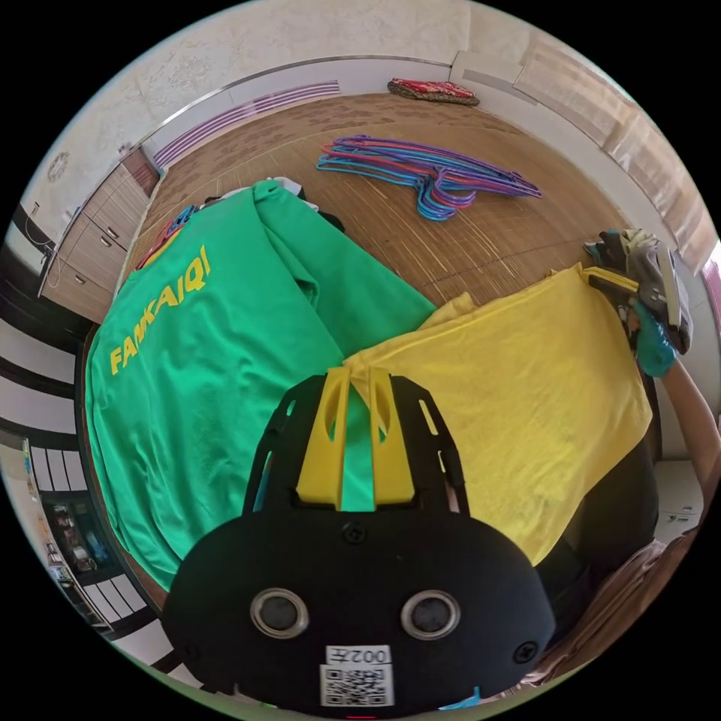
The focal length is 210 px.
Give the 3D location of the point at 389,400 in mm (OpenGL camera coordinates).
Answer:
(11, -15, -95)

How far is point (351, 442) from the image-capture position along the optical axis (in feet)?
0.579

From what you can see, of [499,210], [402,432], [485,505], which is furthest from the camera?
[499,210]

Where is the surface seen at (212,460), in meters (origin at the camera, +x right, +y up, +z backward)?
(-0.167, -0.102, -0.183)

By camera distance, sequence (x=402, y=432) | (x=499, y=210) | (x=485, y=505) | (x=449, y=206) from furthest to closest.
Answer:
(x=499, y=210) → (x=449, y=206) → (x=485, y=505) → (x=402, y=432)

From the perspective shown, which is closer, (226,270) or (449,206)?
(226,270)

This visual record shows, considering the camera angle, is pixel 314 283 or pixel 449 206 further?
pixel 449 206

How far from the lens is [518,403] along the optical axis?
0.198 metres

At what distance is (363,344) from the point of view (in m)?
0.200

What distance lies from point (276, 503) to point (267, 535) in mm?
13

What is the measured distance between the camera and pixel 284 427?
0.081 m

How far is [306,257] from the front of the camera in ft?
0.669

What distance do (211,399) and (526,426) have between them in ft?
1.176

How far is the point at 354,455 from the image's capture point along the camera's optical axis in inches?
6.92

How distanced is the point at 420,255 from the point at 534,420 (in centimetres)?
26.1

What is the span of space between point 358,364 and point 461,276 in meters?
0.200

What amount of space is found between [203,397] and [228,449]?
66 mm

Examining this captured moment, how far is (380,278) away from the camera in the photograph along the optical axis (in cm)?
22.7

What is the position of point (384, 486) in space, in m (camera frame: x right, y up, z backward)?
(0.007, -0.039, -0.063)

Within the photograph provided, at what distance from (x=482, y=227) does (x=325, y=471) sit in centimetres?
41.6

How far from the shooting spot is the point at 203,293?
21.5 centimetres

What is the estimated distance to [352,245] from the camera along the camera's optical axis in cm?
23.1

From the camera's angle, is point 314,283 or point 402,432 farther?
point 314,283
